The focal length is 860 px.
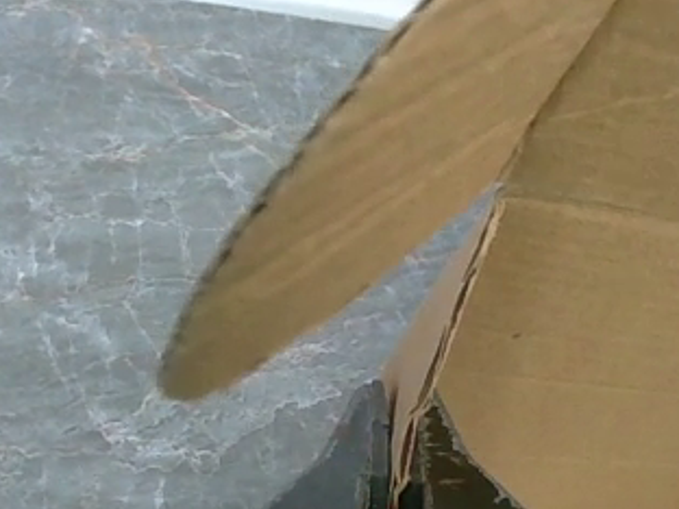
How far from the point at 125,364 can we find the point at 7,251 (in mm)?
72

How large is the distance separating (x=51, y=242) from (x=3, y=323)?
0.144 feet

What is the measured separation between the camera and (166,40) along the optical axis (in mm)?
468

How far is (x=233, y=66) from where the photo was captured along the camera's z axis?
1.540 ft

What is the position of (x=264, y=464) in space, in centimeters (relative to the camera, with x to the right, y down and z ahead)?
(-2.9, 8.3, 33.6)

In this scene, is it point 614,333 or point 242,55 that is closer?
point 614,333

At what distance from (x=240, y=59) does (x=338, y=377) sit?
0.646 feet

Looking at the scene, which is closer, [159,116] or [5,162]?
[5,162]

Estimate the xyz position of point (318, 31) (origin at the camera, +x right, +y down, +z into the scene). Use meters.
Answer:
(-0.011, -0.128, 0.504)

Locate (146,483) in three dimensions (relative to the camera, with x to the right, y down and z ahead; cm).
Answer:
(-7.1, 8.6, 32.1)

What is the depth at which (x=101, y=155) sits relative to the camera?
1.347ft

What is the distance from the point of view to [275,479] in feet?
1.093

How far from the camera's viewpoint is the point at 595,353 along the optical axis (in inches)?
5.52

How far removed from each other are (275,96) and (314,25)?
6.9 cm

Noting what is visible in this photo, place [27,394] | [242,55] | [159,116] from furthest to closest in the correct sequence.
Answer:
[242,55]
[159,116]
[27,394]

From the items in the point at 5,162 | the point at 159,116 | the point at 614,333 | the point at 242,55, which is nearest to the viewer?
the point at 614,333

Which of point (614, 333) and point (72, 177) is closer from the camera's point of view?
point (614, 333)

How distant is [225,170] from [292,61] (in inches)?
3.67

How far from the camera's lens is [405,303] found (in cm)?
40.1

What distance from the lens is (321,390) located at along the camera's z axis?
0.362 meters

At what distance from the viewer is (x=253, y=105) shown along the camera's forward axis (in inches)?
17.90

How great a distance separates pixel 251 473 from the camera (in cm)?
33.3

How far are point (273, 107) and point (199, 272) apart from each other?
0.381ft
